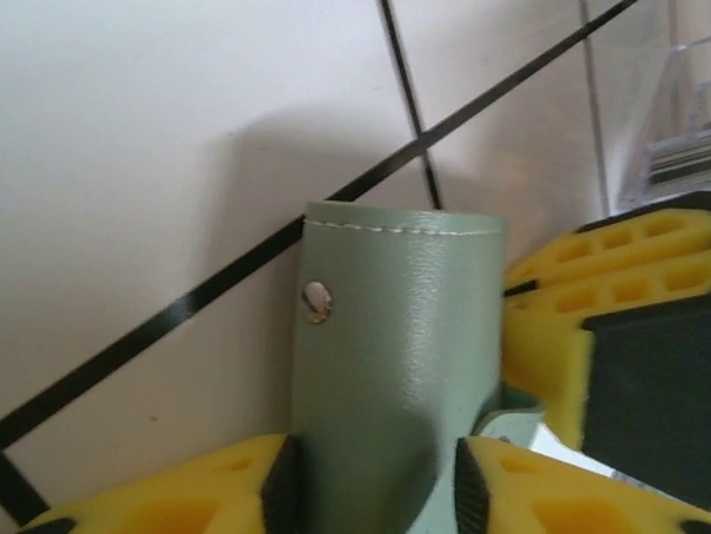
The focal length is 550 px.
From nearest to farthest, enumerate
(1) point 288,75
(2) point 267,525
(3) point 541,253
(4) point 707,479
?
(2) point 267,525
(1) point 288,75
(4) point 707,479
(3) point 541,253

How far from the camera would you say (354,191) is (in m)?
0.113

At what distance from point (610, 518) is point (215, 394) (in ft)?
0.207

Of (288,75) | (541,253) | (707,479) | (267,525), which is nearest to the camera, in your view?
(267,525)

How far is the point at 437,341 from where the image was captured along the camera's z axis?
91 millimetres

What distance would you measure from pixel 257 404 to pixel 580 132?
149 mm

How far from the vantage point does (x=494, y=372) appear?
0.109m

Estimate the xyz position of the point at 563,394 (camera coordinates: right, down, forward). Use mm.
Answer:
(48, 30, 125)

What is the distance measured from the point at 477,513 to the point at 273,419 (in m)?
0.042

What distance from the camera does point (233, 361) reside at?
9.7cm

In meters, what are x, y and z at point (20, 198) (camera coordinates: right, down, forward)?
(-0.043, -0.009, 0.071)

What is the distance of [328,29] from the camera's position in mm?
103

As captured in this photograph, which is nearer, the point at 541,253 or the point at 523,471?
the point at 523,471

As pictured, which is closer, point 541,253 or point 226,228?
point 226,228

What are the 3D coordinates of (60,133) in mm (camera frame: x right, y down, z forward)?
(-39, -18, 73)

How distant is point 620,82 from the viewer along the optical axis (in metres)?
0.211

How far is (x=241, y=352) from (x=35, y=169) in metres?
0.044

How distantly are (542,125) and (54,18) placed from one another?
13.9cm

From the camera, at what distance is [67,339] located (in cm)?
7.7

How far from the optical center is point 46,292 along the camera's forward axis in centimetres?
7.4

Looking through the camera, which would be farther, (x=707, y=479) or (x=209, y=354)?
(x=707, y=479)

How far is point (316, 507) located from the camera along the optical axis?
9.3 cm

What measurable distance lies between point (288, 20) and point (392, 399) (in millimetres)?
68
